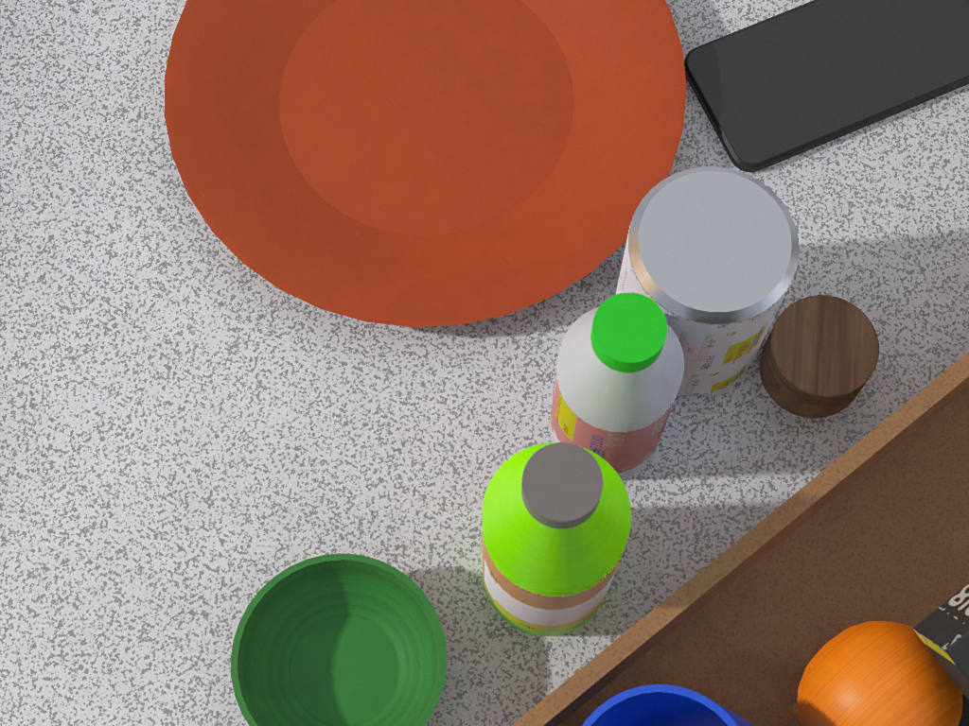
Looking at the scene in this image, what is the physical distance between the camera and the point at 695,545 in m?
0.763

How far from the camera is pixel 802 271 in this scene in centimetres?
80.8

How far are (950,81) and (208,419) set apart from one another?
0.415 meters

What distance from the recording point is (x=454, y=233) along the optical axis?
810mm

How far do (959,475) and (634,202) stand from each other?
20.4 centimetres

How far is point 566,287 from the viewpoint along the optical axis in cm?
80.5

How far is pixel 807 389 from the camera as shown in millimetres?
750

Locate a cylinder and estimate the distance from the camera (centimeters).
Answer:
[819, 356], 75.5 centimeters

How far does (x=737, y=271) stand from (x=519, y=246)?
145 mm

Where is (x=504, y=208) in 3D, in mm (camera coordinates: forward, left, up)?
(814, -10, 78)

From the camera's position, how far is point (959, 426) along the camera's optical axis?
77.9cm

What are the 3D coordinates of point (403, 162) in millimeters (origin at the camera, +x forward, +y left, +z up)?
(823, 41, 103)

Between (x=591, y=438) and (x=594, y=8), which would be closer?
(x=591, y=438)

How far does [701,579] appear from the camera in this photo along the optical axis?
68.3cm

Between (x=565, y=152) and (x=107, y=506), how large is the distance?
288 mm

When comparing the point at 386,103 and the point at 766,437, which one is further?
the point at 386,103

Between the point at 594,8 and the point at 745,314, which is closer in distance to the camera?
the point at 745,314

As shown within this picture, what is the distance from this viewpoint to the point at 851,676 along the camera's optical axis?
26.34 inches
